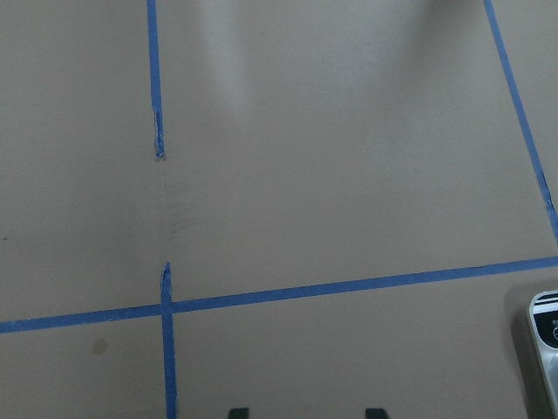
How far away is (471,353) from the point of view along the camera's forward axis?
0.380 meters

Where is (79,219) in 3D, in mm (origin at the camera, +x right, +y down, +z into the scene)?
(-190, 8, 386)

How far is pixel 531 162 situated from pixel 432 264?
166mm

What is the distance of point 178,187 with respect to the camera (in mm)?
401

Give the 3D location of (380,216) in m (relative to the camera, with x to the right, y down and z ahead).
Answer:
(0.103, 0.006, 0.409)

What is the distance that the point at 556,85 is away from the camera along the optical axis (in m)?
0.465

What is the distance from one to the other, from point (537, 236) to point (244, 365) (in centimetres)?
32.2

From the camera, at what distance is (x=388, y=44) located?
46.2cm

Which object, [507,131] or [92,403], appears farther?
[507,131]

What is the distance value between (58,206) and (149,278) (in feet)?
0.372

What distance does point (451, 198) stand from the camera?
1.375 feet

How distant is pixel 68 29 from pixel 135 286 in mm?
290

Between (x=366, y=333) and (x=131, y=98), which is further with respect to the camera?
(x=131, y=98)

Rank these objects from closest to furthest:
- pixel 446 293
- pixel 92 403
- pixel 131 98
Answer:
pixel 92 403
pixel 446 293
pixel 131 98

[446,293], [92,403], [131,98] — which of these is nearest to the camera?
[92,403]

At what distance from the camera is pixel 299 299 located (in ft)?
1.252

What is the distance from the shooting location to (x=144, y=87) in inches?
16.76

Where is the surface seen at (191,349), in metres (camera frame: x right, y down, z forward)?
(-0.079, 0.124, 0.363)

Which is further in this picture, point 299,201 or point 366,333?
point 299,201

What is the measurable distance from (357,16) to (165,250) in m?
0.341

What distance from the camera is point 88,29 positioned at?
438mm

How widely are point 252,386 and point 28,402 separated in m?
0.191

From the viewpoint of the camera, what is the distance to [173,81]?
0.430m
